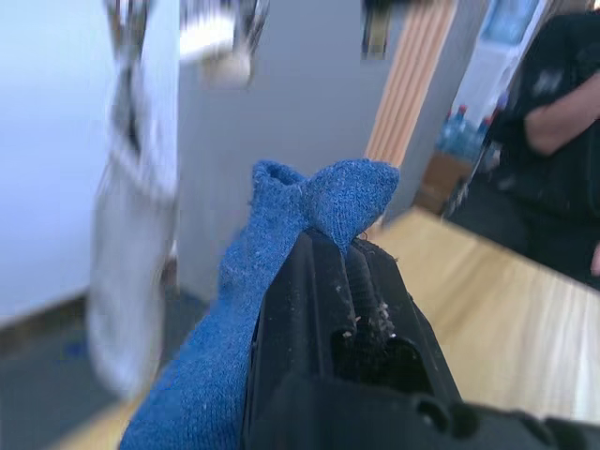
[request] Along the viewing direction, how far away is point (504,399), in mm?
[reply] 294 mm
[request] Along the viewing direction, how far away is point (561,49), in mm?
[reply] 863 mm
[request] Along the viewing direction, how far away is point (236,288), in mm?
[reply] 108 mm
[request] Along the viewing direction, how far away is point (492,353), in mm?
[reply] 332 mm
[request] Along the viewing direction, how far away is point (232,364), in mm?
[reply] 81 mm
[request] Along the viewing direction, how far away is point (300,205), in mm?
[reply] 108 mm
